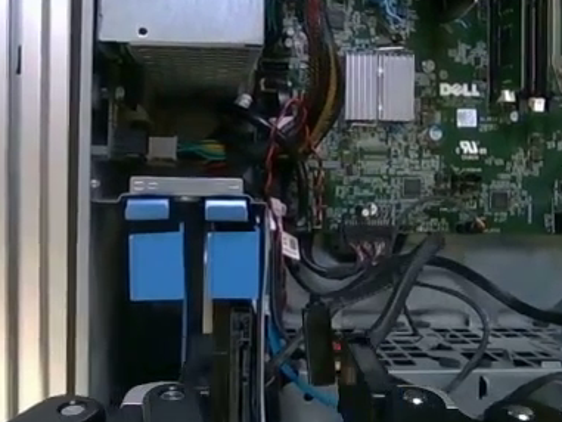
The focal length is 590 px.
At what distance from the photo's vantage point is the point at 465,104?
0.383 meters

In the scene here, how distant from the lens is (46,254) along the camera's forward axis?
368 millimetres

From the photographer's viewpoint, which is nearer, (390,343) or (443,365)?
(443,365)

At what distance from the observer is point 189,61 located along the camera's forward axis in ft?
0.795

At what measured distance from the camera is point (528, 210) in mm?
394

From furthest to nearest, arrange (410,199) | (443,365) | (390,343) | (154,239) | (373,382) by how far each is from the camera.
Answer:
(410,199) > (390,343) > (443,365) > (154,239) > (373,382)

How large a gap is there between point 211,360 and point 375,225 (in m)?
0.171

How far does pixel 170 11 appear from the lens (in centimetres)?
21.3

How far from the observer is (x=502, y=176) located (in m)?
0.389

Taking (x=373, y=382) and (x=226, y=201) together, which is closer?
(x=373, y=382)

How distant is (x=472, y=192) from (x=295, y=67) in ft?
0.459

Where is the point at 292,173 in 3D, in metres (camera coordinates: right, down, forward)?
(0.006, -0.022, 0.333)

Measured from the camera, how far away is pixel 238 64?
0.251 metres

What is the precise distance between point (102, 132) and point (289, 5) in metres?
0.180

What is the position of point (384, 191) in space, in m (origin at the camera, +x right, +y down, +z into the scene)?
(0.065, -0.013, 0.377)

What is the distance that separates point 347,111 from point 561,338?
18.3 cm

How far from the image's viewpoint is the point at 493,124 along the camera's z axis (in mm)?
386

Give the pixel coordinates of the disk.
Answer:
(244, 368)
